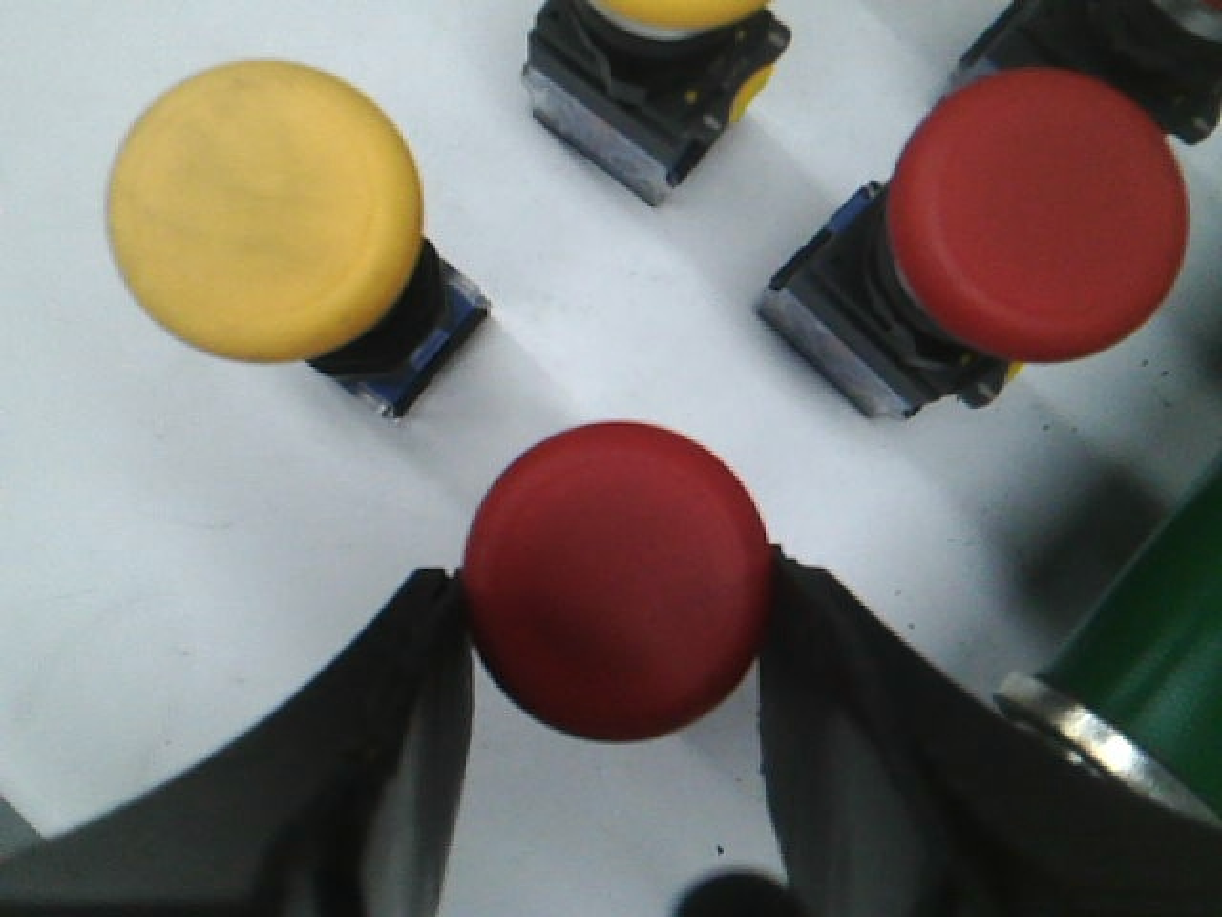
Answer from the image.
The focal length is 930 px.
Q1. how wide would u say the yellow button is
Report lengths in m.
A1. 0.038 m.

